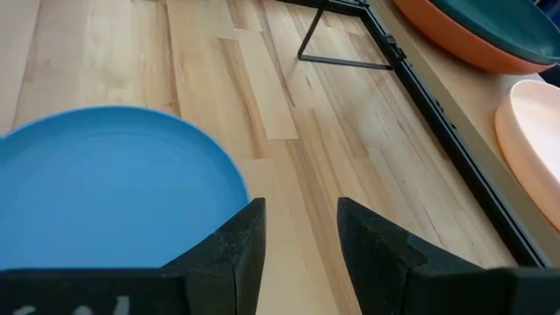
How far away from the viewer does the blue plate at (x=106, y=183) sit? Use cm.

23.8 cm

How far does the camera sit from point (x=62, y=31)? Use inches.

12.2 in

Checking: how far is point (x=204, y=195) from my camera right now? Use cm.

25.8 cm

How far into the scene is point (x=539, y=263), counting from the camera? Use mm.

344 mm

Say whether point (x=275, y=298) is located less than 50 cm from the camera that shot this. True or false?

true

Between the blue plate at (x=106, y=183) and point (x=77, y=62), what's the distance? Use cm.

14.9 cm

